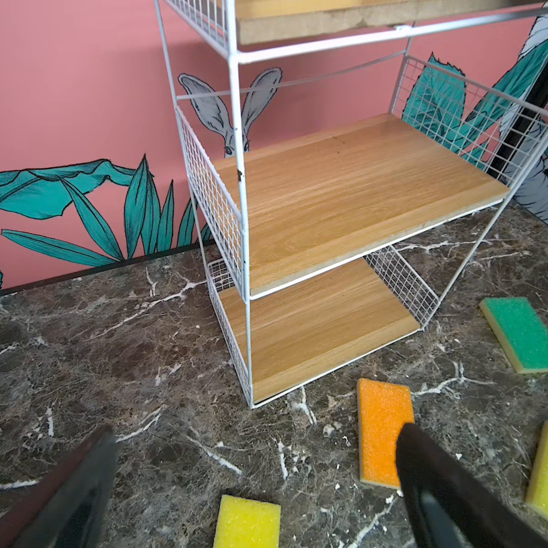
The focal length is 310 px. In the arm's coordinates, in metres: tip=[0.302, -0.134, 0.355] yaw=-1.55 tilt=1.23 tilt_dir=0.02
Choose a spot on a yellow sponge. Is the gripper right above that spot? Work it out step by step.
Yellow sponge: pixel (249, 520)
Going straight down, the gripper lands at: (255, 544)
Offset right in the picture ~ -0.007 m
Offset up in the picture ~ 0.018 m
Picture right, in the arm's axes = (cos(yaw), sin(yaw)) = (cos(-1.55), sin(-1.55)) = (0.021, -1.000)
Picture up, in the arm's axes = (-sin(yaw), cos(yaw)) = (1.000, 0.021)
Move = offset right * picture right + offset up * picture up = -0.007 * (0.021, -1.000) + 0.018 * (1.000, 0.021) = (0.018, 0.007) m
Target = tip + move = (0.302, -0.134) + (0.018, 0.007) = (0.320, -0.127) m
Distance to move = sqrt(0.018**2 + 0.007**2) = 0.019 m
Lined up (within 0.02 m)? 0.019 < 0.02, so yes
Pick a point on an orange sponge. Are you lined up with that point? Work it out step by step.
Orange sponge: pixel (386, 412)
Going straight down, the gripper lands at: (255, 544)
Offset right in the picture ~ 0.176 m
Offset up in the picture ~ 0.120 m
Picture right, in the arm's axes = (cos(yaw), sin(yaw)) = (cos(-1.55), sin(-1.55)) = (0.021, -1.000)
Picture up, in the arm's axes = (-sin(yaw), cos(yaw)) = (1.000, 0.021)
Move = offset right * picture right + offset up * picture up = 0.176 * (0.021, -1.000) + 0.120 * (1.000, 0.021) = (0.124, -0.173) m
Target = tip + move = (0.302, -0.134) + (0.124, -0.173) = (0.426, -0.307) m
Distance to move = sqrt(0.124**2 + (-0.173)**2) = 0.213 m
Lined up (within 0.02 m)? 0.213 >= 0.02, so no
